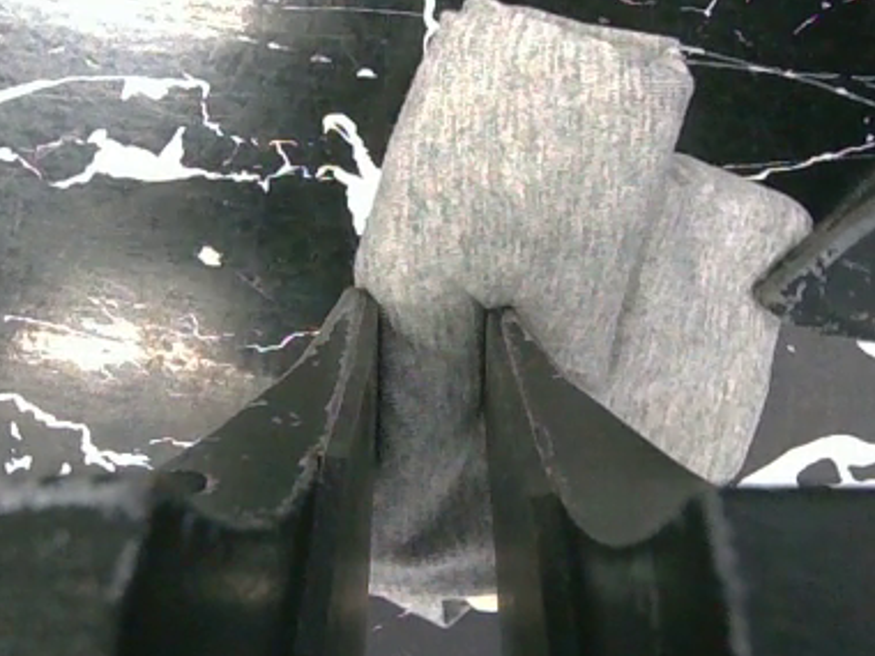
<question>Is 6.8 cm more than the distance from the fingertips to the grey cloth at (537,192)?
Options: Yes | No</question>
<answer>Yes</answer>
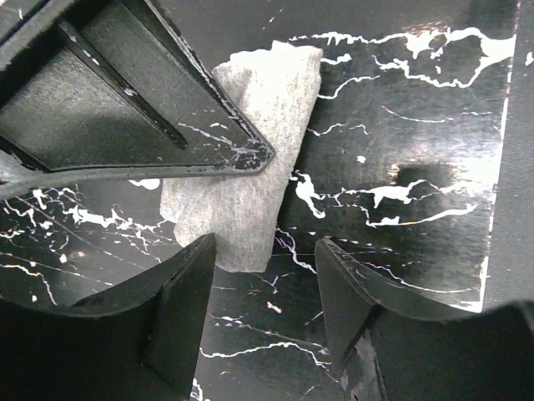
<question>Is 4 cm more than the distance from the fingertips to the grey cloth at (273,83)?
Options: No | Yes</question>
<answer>No</answer>
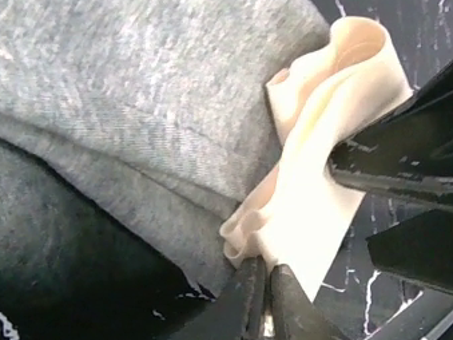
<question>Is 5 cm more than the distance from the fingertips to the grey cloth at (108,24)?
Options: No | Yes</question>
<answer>No</answer>
